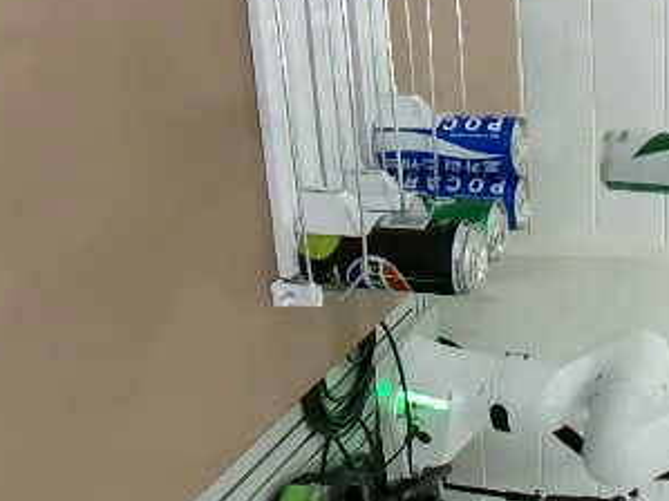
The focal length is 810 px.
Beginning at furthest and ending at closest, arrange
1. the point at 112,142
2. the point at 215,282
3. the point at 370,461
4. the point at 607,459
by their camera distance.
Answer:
the point at 370,461 → the point at 607,459 → the point at 215,282 → the point at 112,142

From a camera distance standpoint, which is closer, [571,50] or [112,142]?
[112,142]

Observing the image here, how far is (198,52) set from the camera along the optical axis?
1.667ft

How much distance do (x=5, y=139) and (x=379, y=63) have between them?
0.422 m

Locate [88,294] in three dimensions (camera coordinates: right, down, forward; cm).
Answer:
(-13.8, 2.4, 43.8)

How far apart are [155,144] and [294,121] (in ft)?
0.495

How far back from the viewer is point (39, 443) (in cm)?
40.8

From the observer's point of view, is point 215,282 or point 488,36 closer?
point 215,282

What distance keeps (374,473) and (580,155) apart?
50.18 inches

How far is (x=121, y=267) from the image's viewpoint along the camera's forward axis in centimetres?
46.3

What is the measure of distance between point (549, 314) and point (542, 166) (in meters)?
0.409

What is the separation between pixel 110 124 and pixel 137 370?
0.480 feet

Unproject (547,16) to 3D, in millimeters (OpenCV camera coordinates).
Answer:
(547, -614, 2007)

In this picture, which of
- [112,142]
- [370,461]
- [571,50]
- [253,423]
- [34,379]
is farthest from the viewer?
[571,50]

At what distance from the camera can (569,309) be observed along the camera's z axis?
7.044 feet

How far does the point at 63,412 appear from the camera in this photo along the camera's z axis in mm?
425

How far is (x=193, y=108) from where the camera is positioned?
51.2 centimetres

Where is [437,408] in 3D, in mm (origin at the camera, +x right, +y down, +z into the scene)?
(142, 222, 1120)

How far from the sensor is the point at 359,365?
42.24 inches

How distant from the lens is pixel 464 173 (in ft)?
2.344

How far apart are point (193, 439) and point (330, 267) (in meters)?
0.162

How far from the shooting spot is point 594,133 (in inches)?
80.00

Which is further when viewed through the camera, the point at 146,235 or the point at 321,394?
the point at 321,394
